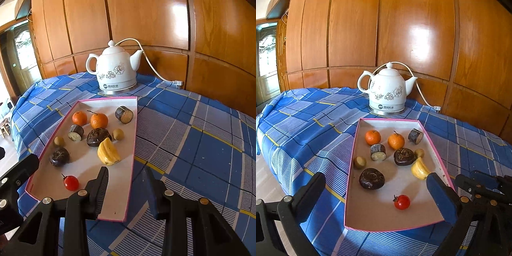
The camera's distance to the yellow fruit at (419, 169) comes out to twenty-one centimetres.
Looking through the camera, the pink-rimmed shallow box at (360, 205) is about sixteen centimetres away.
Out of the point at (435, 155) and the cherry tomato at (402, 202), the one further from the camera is the point at (435, 155).
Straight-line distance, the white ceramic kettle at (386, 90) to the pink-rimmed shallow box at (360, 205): thirty-five centimetres.
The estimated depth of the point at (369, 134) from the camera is twenty-eight centimetres.
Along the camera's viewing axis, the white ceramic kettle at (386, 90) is forty centimetres out.
